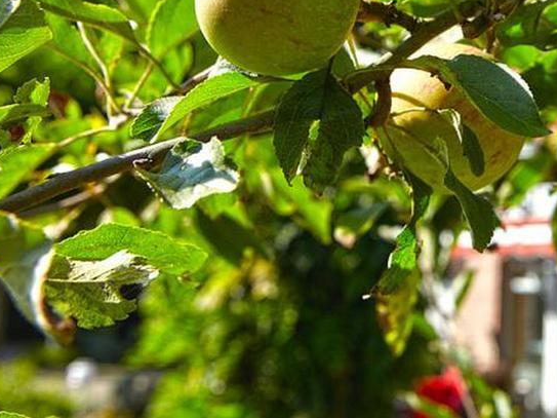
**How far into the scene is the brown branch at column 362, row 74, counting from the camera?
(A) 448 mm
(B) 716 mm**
B

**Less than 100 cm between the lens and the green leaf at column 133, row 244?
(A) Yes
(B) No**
A

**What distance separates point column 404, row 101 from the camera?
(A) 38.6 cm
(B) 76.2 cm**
B

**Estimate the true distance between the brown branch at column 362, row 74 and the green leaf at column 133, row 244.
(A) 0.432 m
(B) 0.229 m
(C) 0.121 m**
C

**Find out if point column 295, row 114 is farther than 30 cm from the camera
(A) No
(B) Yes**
B

